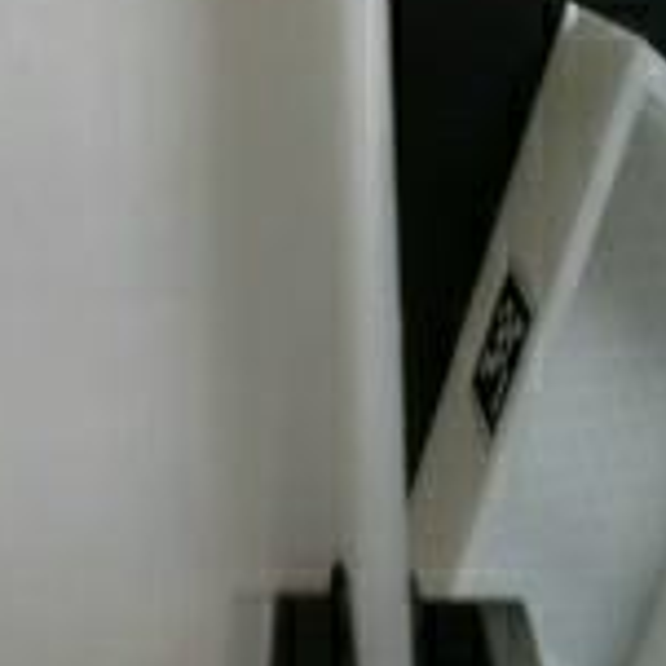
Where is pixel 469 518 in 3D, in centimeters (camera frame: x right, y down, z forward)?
(3.4, 2.6, 17.4)

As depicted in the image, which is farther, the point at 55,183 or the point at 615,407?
the point at 615,407

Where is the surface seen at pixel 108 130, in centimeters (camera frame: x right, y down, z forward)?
(-4.3, -2.2, 13.4)

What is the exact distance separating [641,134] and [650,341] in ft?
0.117

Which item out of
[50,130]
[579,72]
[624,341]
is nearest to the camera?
[50,130]

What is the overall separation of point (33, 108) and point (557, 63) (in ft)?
0.424

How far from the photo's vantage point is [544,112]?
0.608ft

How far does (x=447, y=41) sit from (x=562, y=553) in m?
0.097

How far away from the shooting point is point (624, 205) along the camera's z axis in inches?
7.72

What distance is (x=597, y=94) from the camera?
16.1 cm

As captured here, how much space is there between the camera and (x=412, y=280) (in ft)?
0.660

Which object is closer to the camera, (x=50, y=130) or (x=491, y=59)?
(x=50, y=130)

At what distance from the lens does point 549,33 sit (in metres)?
0.188

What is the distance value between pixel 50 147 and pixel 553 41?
130mm

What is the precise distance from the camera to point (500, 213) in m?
0.198

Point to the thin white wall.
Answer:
(377, 235)

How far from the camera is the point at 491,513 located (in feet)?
0.555

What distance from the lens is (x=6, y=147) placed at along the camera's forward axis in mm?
134
